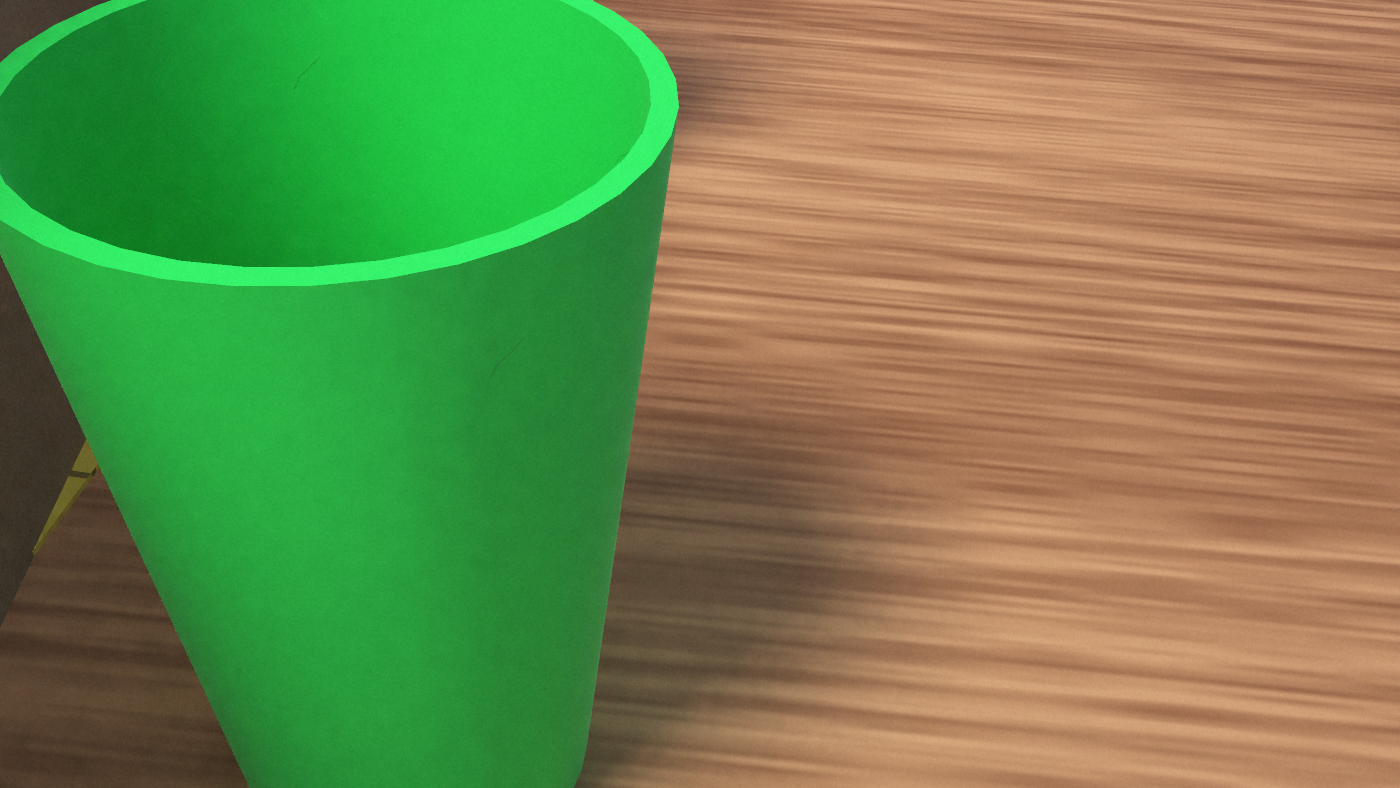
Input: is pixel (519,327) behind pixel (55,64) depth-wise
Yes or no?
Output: no
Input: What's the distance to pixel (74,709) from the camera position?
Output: 22.1 cm
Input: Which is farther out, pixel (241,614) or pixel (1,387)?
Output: pixel (1,387)
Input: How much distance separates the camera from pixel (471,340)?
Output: 13.2 cm
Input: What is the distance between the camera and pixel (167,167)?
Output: 17.5 cm
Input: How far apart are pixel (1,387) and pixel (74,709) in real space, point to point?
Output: 5.5 cm
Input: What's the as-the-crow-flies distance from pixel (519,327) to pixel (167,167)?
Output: 6.8 cm
